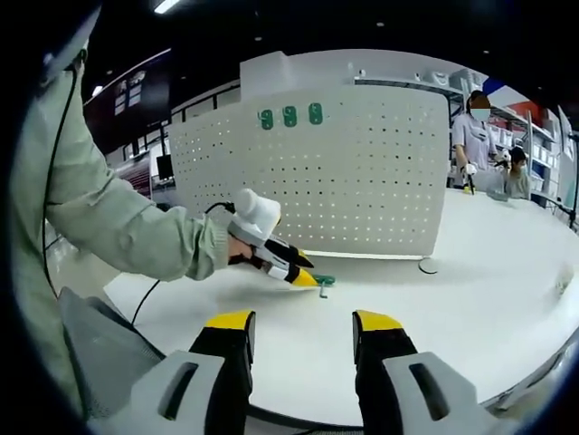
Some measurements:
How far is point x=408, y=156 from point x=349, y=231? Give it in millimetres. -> Close to 202 millimetres.
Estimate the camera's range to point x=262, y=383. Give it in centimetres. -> Roughly 17.8 centimetres.
